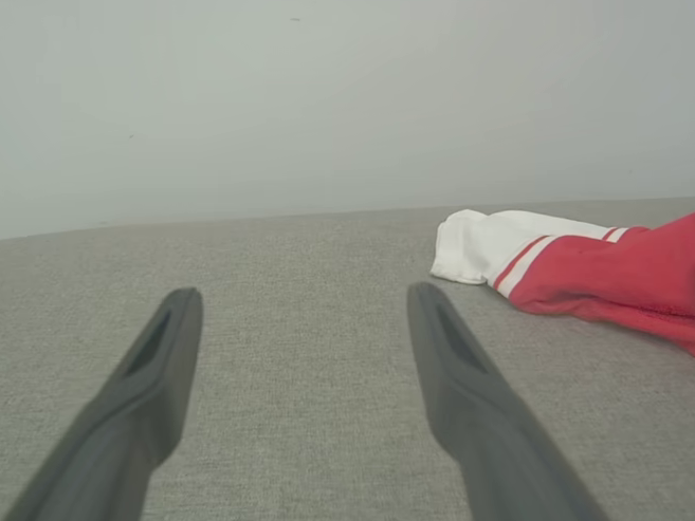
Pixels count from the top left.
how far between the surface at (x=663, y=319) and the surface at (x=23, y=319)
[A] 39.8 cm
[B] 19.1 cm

A

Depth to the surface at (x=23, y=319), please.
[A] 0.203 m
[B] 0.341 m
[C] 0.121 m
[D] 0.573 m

B

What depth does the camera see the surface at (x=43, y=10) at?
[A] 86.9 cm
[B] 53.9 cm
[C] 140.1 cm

B

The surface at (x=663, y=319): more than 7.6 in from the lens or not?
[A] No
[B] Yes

B

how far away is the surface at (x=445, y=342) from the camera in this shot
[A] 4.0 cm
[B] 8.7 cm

B

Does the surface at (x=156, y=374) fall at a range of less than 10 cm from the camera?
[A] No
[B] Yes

B

